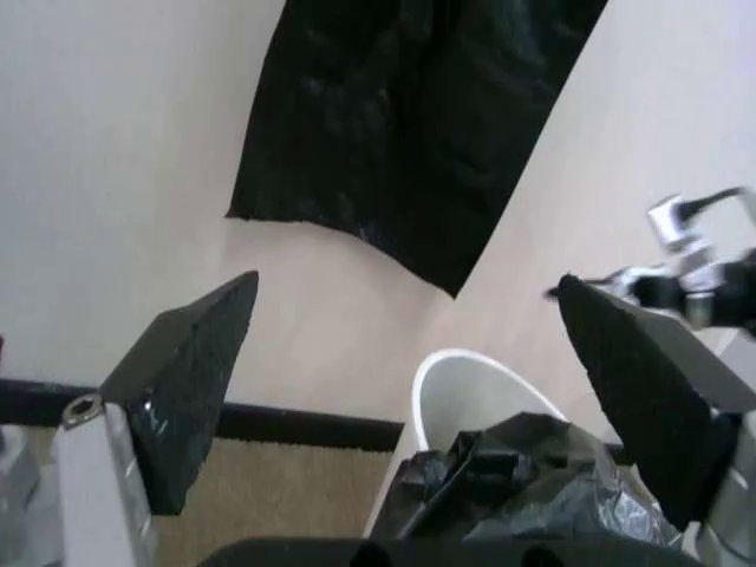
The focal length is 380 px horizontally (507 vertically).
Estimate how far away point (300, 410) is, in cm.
61.8
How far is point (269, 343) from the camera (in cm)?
53.9
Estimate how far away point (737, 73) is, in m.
0.56
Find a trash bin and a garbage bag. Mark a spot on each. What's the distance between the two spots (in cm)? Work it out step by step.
Trash bin: at (463, 390), depth ≈ 49.9 cm
Garbage bag: at (397, 118), depth ≈ 41.1 cm
Gap in the image plane ≈ 25.3 cm
Depth gap = 49.9 − 41.1 = 8.8 cm
Distance = √(gap in the image plane² + depth gap²) = √(25.3² + 8.8²) = 26.8 cm
